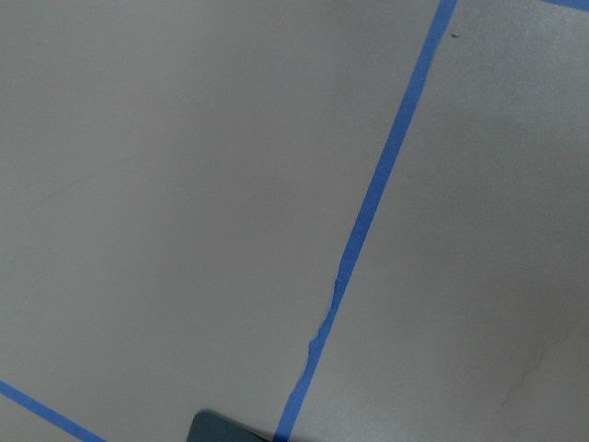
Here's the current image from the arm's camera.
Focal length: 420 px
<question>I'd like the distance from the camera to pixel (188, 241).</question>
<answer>314 millimeters</answer>
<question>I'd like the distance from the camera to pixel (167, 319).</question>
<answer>317 millimeters</answer>
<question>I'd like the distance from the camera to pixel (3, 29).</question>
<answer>356 millimeters</answer>
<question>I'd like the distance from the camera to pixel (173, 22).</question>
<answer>319 millimeters</answer>
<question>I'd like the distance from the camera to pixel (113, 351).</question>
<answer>327 millimeters</answer>
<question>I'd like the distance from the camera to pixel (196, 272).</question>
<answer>312 millimeters</answer>
